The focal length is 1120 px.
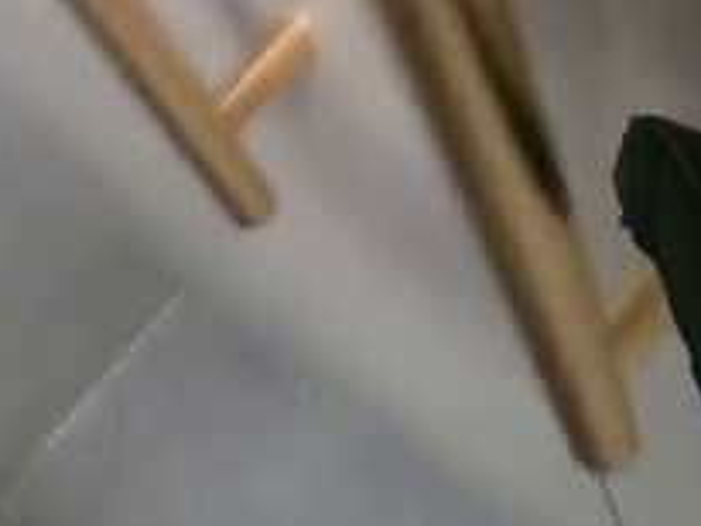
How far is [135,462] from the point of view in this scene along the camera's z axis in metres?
0.864

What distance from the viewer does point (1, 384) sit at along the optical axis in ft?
2.673

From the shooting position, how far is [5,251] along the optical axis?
0.746m

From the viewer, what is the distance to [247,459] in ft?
2.747

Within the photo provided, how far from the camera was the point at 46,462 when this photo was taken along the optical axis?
88.4cm
